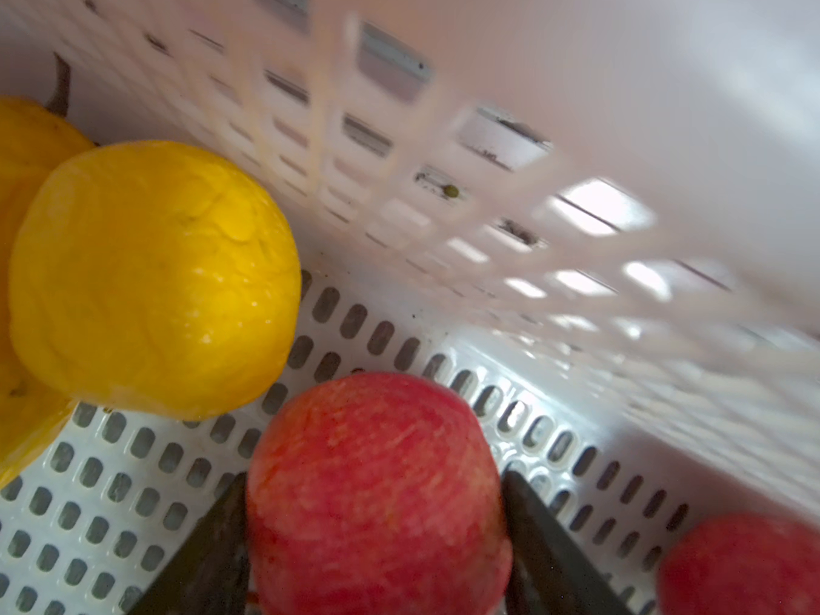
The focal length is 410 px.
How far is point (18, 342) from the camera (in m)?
0.070
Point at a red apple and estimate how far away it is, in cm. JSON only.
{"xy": [380, 551], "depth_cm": 7.0}
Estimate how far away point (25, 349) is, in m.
0.069
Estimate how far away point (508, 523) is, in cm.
8.3
